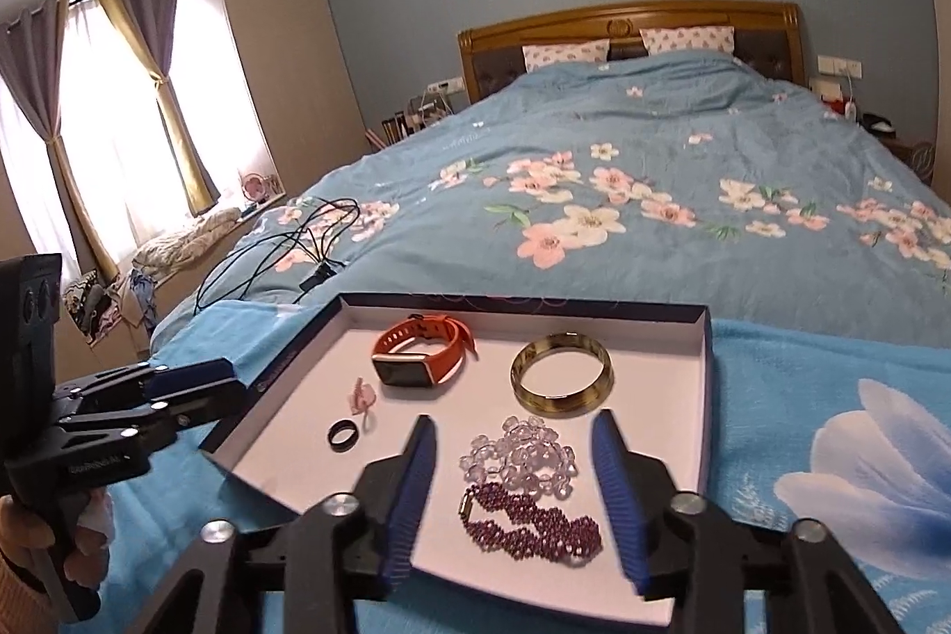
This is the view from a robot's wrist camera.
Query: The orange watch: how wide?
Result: About 7.0 cm.
